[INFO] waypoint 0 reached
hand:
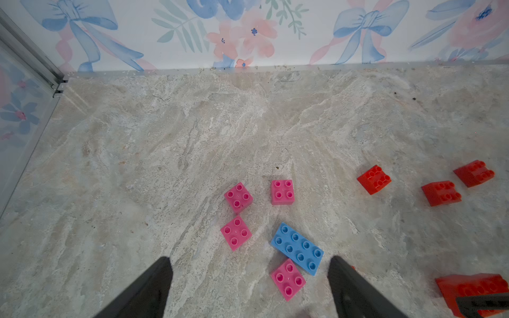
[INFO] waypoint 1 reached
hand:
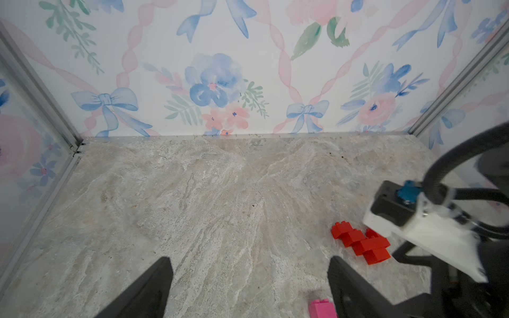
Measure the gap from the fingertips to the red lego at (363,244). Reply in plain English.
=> 14.3 in.
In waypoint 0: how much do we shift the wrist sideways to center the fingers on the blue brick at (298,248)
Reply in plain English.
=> Something like 2.4 in right.
